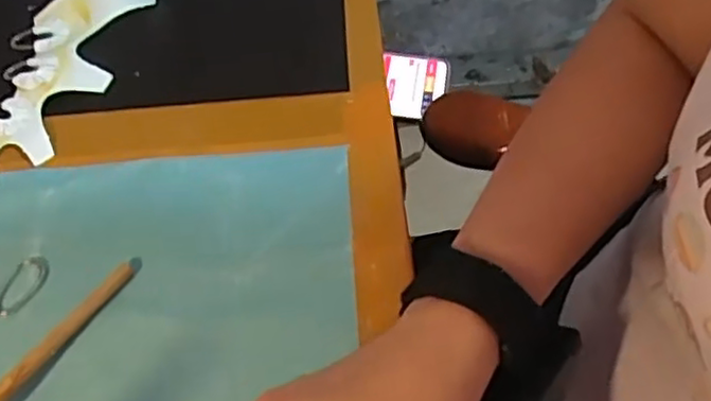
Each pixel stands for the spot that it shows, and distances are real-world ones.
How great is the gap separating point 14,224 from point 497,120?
0.341 m

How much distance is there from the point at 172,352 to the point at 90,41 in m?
0.235

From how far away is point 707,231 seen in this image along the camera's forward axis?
25.0 cm

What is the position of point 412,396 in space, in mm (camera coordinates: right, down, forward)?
(21, 73, 277)

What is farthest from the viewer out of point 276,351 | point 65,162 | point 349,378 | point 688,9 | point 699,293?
point 65,162

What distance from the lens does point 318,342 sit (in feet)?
1.213

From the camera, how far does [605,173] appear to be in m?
0.331

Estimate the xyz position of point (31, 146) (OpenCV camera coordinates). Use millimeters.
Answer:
(-201, -33, 439)

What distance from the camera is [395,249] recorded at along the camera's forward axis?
1.270 ft

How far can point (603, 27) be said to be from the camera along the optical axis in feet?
1.168

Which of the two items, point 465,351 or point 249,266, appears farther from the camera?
point 249,266

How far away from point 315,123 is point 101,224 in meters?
0.139

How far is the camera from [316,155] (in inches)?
17.11

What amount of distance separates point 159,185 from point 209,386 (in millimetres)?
129

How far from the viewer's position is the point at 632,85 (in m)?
0.335

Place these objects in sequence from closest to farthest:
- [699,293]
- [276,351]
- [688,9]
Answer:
[699,293] < [688,9] < [276,351]

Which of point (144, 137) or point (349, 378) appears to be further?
point (144, 137)

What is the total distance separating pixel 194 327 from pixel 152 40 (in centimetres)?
22.6

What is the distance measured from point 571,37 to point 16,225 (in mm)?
1078

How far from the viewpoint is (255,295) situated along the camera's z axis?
0.385 metres

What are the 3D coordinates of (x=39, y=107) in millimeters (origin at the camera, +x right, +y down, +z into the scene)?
(-203, -60, 454)

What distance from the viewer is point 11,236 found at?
0.406 meters

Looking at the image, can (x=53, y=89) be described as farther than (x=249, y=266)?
Yes
